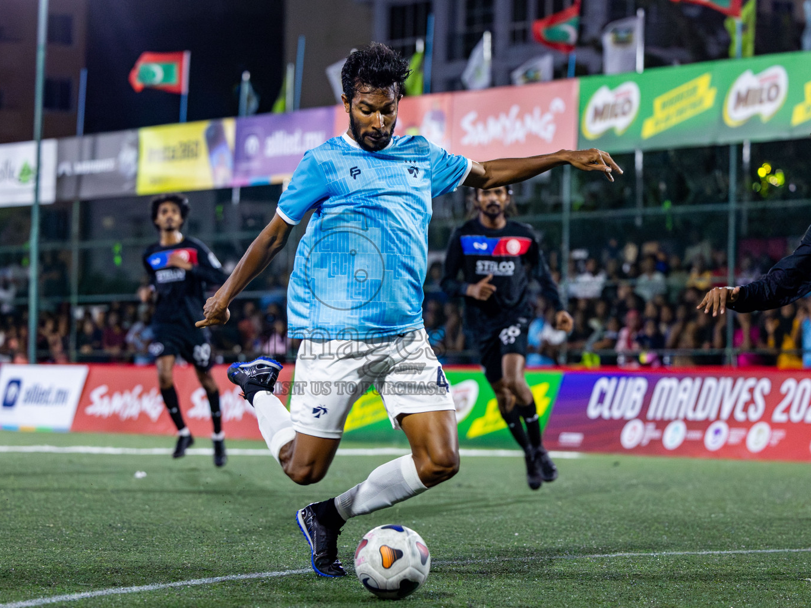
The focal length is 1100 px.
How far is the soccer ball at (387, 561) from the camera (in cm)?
431.2
